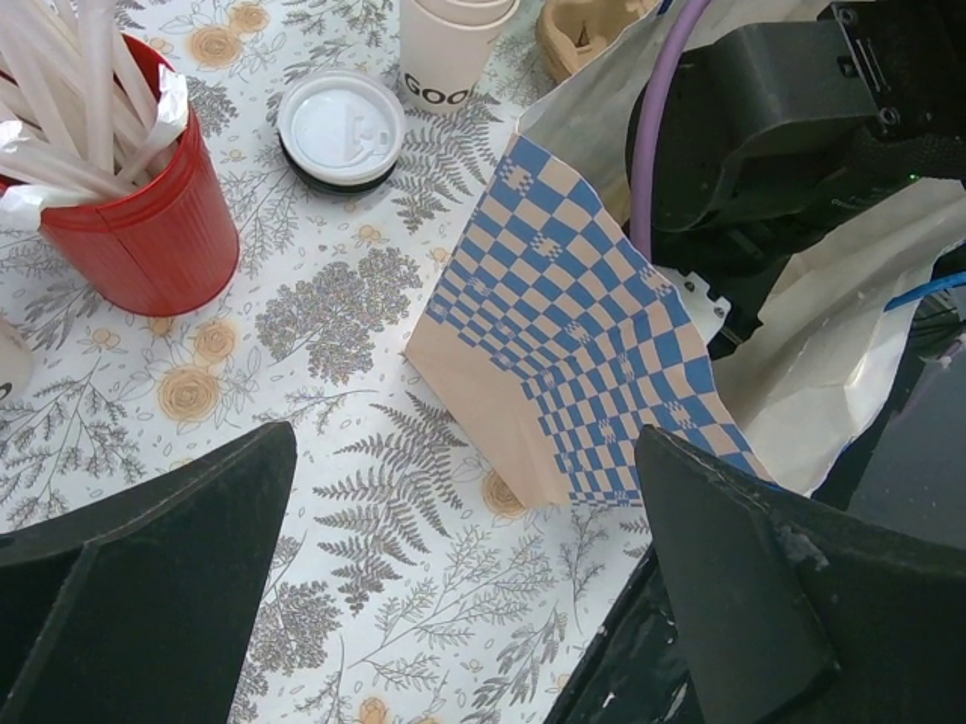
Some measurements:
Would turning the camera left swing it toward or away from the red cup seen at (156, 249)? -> toward
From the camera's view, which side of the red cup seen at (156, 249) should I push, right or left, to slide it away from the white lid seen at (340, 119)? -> right
